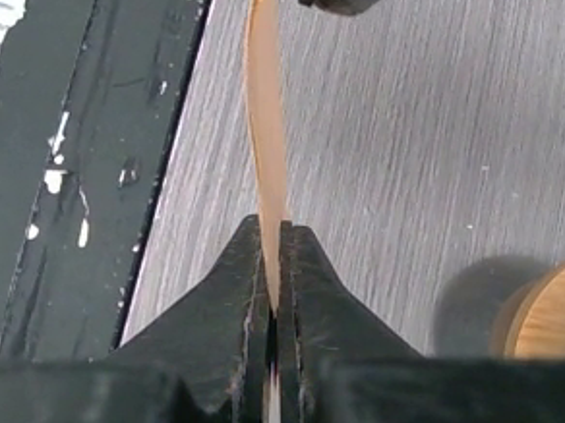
Q: is the spot at pixel 122,12 closer than 850 millimeters to the camera
A: Yes.
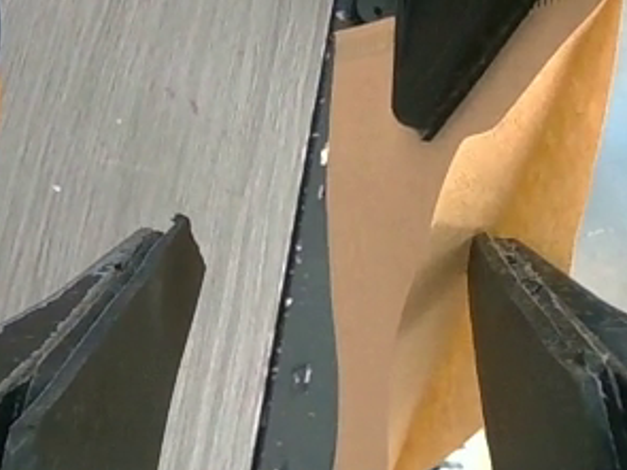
Q: is the spot at pixel 134,32 closer than 800 millimeters to the camera
A: Yes.
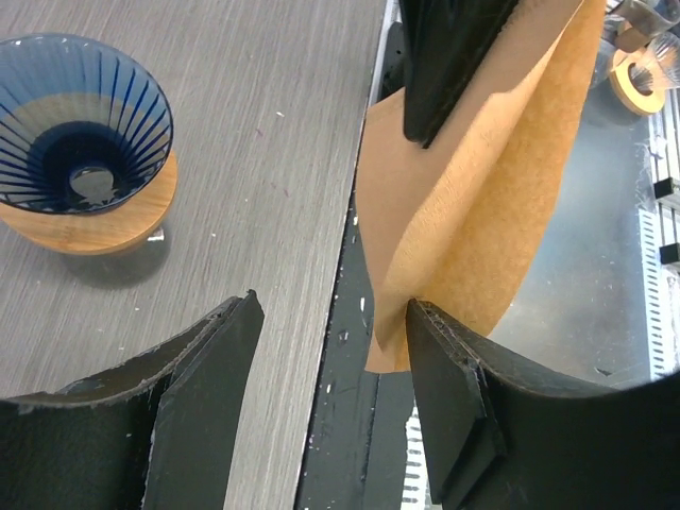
Q: is the spot at pixel 259,400 closer than 260 millimeters to the camera
A: No.
